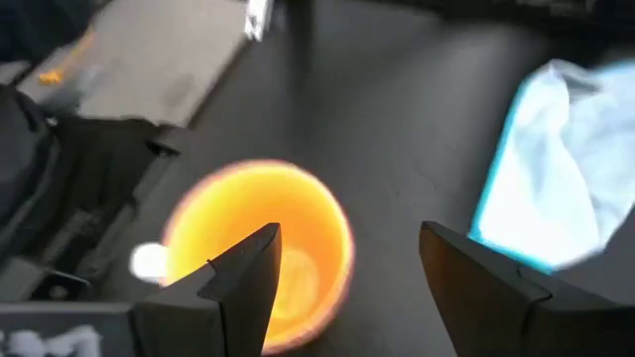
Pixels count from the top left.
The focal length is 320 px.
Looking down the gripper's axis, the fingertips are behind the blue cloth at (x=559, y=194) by 5.0 in.
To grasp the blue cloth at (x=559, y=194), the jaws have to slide right.
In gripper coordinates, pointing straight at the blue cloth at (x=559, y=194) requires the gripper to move down.
